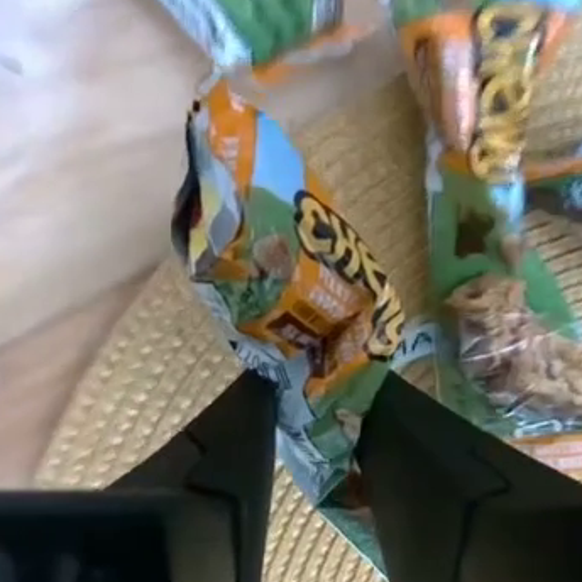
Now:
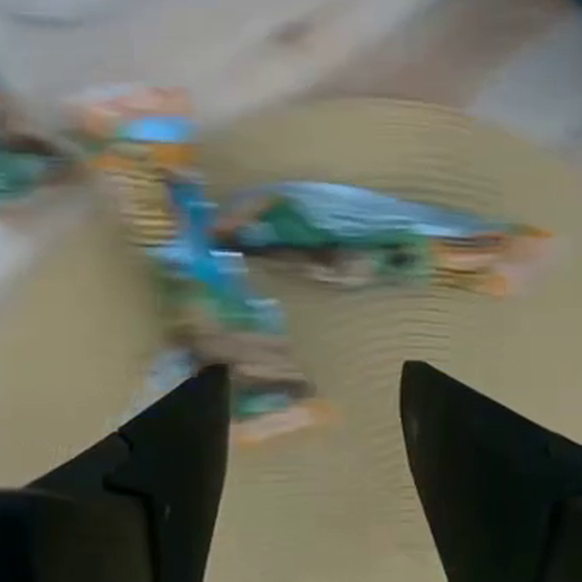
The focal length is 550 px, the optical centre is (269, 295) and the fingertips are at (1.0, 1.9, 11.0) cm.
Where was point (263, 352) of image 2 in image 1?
[551, 360]
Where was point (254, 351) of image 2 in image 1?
[542, 356]
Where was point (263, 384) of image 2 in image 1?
[541, 406]
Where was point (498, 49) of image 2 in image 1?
out of view
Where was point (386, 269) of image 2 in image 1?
out of view
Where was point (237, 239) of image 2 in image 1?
[568, 192]
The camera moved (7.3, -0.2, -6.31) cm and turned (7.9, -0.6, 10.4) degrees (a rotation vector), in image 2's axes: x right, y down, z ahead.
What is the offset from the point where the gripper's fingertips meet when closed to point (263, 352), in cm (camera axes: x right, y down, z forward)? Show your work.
In image 1: (551, 360)
Lens distortion: small
With the camera's turn undone = (551, 360) rotated by (-7.9, 0.6, -10.4) degrees = (578, 384)
Shift in x = 578 - 263 = 315 px
Pixels from centre = 578 - 269 = 309 px
Depth = (focal length * move right - pixels from centre * move ahead) / shift = (550 * 7.3 - 309 * (-6.31)) / 315 = (4015 - (-1949.79)) / 315 = 5964.79 / 315 = 18.9 cm
Right of the camera = (x - centre x) * depth / focal length = (263 - 269) * 18.9 / 550 = -0.2 cm
Down from the camera = (y - centre y) * depth / focal length = (352 - 295) * 18.9 / 550 = 2.0 cm
Offset = (right, down, depth) - fingertips = (-0.2, 2.0, 18.9) - (1.0, 1.9, 11.0) = (-1.2, 0.1, 7.9) cm
Would closing now pinch that exact spot? no
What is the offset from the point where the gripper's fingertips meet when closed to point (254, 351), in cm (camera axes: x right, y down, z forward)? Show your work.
In image 1: (542, 356)
Lens distortion: small
With the camera's turn undone = (542, 356) rotated by (-7.9, 0.6, -10.4) degrees = (568, 382)
Shift in x = 568 - 254 = 314 px
Pixels from centre = 568 - 269 = 299 px
Depth = (focal length * move right - pixels from centre * move ahead) / shift = (550 * 7.3 - 299 * (-6.31)) / 314 = (4015 - (-1886.69)) / 314 = 5901.69 / 314 = 18.8 cm
Right of the camera = (x - centre x) * depth / focal length = (254 - 269) * 18.8 / 550 = -0.5 cm
Down from the camera = (y - centre y) * depth / focal length = (351 - 295) * 18.8 / 550 = 1.9 cm
Offset = (right, down, depth) - fingertips = (-0.5, 1.9, 18.8) - (1.0, 1.9, 11.0) = (-1.5, 0.0, 7.8) cm
Would closing now pinch that exact spot? no
